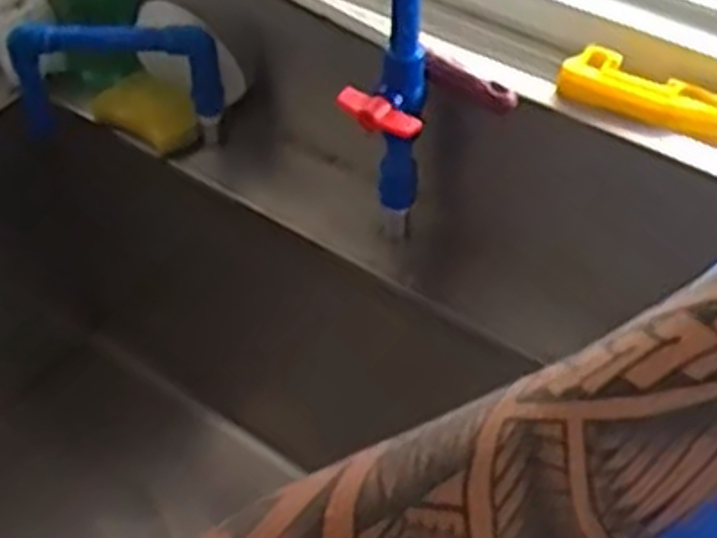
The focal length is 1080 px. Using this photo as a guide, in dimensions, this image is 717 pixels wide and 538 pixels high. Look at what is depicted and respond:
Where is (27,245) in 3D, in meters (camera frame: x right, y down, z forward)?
(-0.335, -0.024, 1.075)

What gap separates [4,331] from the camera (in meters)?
1.11

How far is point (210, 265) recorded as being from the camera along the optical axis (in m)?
1.22

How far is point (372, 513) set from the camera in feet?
1.01

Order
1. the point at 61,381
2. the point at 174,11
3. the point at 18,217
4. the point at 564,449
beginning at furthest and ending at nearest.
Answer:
the point at 61,381
the point at 18,217
the point at 174,11
the point at 564,449

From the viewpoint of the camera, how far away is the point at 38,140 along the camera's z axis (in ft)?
3.24

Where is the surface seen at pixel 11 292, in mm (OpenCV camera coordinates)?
(-359, 24, 1095)

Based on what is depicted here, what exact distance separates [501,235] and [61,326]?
19.99 inches

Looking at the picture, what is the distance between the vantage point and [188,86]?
0.92m

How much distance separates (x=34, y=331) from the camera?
114.1 centimetres

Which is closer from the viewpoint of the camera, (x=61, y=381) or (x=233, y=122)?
(x=233, y=122)

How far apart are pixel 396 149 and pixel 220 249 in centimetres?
44.9

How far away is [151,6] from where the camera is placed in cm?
93.0

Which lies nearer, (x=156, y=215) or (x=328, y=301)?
(x=156, y=215)

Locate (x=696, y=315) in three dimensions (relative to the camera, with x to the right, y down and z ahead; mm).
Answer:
(90, 13, 299)

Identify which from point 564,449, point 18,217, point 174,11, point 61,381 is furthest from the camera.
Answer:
point 61,381

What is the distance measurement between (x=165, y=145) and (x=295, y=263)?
35.7 cm

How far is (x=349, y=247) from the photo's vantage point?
2.870ft

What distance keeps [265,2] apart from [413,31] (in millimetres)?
220

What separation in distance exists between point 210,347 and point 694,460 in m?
1.02

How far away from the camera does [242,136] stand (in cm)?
94.9

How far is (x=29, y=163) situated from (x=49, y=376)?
28.2cm
